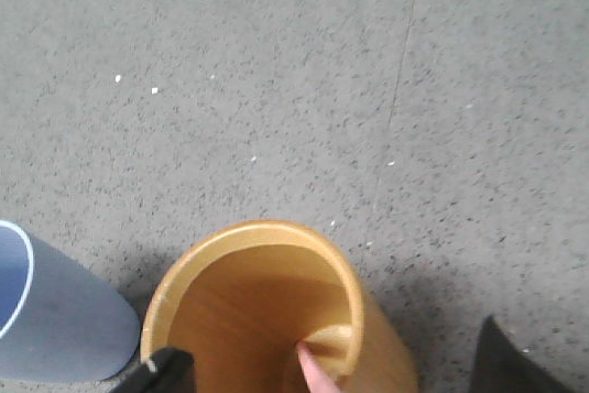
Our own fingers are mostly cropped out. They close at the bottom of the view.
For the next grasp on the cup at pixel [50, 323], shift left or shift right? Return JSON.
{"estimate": "left"}
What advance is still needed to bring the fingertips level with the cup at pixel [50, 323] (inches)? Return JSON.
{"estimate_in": 5.5}
